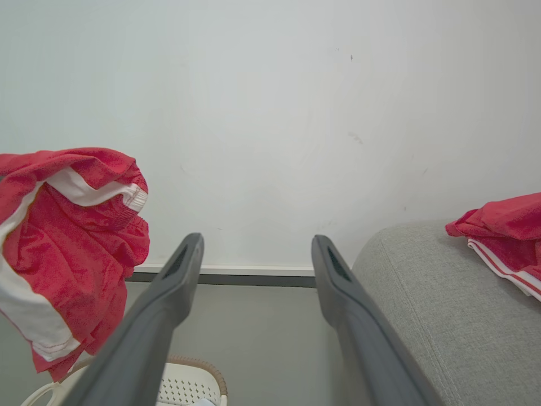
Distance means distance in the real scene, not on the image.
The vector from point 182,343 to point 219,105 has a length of 23 inches.
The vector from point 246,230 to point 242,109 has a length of 12 inches.
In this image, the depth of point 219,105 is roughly 25 inches.
